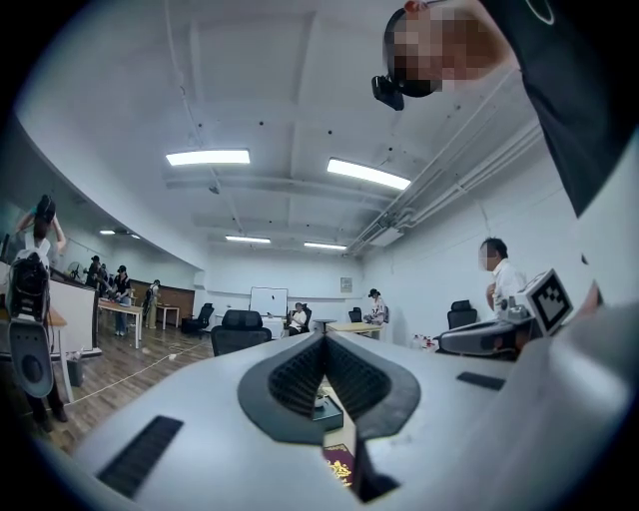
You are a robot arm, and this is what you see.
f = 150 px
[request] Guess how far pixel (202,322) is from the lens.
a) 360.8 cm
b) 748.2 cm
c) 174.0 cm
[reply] a) 360.8 cm
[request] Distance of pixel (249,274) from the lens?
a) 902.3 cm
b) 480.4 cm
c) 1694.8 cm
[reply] b) 480.4 cm
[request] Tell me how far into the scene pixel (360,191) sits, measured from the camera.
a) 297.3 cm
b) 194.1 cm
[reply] a) 297.3 cm
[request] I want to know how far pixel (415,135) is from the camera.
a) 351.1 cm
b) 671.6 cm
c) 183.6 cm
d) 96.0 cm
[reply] c) 183.6 cm
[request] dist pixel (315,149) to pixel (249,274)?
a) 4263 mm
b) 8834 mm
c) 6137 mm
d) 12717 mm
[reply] a) 4263 mm
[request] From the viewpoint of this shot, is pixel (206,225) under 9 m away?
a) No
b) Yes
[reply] b) Yes
